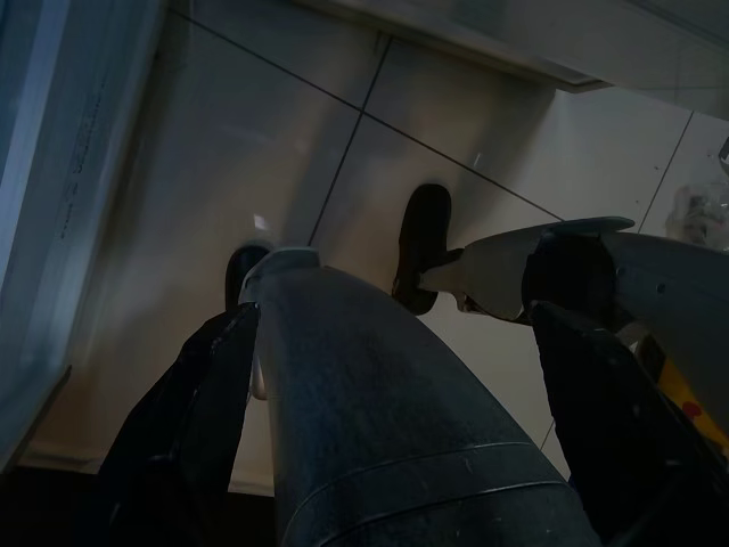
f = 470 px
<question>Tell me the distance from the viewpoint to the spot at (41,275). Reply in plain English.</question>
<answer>About 39.4 centimetres from the camera.</answer>
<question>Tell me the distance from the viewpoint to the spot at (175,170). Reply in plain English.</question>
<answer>About 54.6 centimetres from the camera.</answer>
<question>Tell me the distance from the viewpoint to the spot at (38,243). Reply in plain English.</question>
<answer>About 34.9 centimetres from the camera.</answer>
